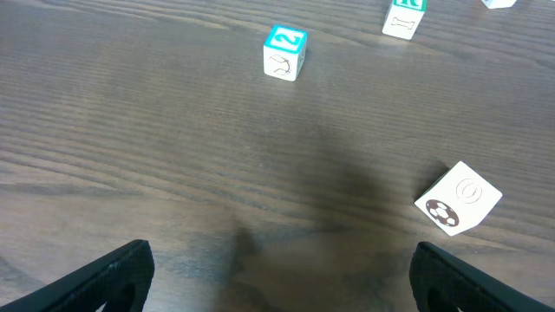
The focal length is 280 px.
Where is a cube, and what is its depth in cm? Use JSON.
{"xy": [286, 42], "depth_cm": 22.4}
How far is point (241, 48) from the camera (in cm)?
26.5
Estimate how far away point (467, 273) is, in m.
0.070
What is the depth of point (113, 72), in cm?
24.7
